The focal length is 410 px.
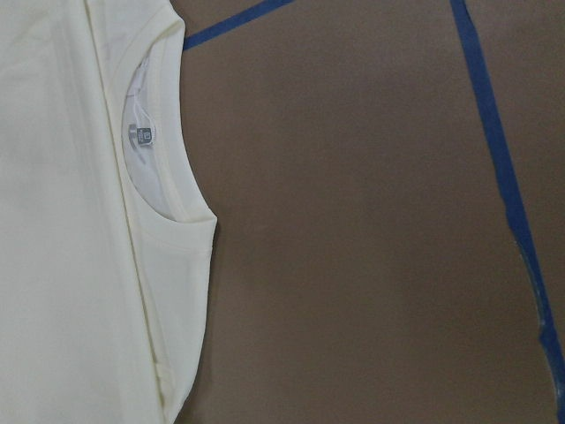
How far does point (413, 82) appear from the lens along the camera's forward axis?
0.851ft

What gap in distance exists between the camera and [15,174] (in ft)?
1.28

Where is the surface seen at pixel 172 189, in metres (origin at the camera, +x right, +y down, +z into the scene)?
(-0.087, -0.017, 0.321)

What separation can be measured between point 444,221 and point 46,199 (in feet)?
1.11

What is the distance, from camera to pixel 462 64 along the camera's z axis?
24.9 cm

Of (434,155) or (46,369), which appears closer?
(434,155)

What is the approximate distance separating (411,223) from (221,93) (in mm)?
171

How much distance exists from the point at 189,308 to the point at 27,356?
183 millimetres

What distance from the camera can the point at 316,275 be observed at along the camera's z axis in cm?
27.6

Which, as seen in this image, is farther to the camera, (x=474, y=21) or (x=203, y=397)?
(x=203, y=397)

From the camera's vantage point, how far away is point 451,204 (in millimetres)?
247

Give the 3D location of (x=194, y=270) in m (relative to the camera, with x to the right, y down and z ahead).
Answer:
(-0.067, 0.045, 0.307)

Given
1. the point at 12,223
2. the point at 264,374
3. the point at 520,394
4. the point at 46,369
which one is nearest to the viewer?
the point at 520,394

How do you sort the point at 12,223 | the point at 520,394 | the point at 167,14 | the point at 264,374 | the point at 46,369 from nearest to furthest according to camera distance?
the point at 520,394, the point at 264,374, the point at 167,14, the point at 46,369, the point at 12,223

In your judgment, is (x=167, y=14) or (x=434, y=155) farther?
(x=167, y=14)

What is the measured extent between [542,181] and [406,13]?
0.13m

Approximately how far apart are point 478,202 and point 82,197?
1.021ft

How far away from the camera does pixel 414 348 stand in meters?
0.25

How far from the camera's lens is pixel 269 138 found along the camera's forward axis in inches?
11.59

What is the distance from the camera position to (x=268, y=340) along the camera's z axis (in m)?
0.29

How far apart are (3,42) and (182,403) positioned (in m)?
0.39

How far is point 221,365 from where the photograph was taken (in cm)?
29.9

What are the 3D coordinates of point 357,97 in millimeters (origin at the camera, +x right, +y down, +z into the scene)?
(50, -75, 272)
